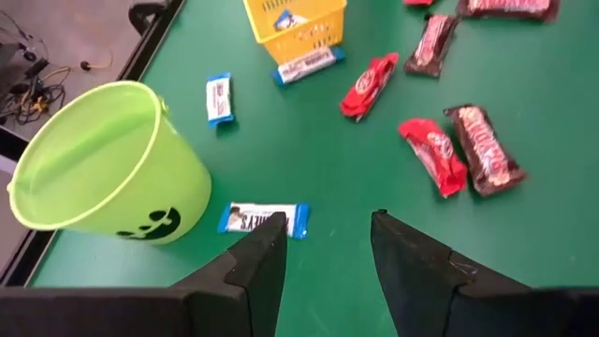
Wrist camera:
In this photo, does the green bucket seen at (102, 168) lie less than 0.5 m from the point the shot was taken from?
Yes.
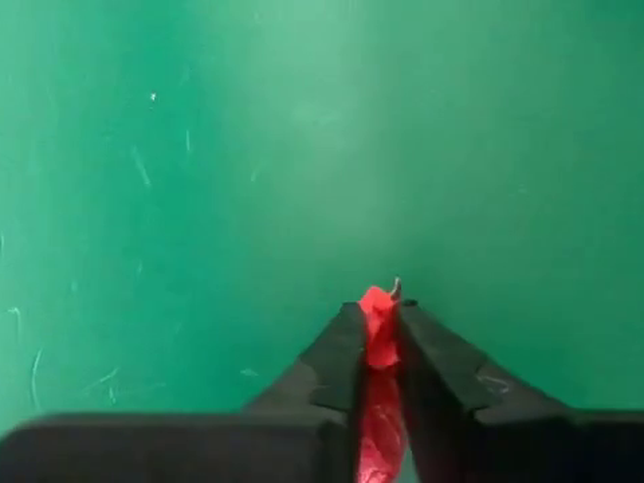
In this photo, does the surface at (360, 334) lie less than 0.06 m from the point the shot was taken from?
No.
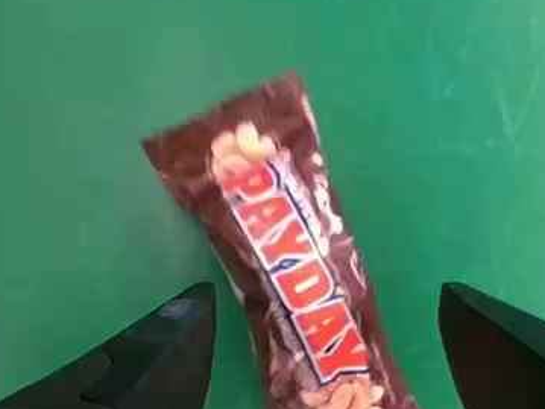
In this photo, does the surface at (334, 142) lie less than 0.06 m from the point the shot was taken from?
No.
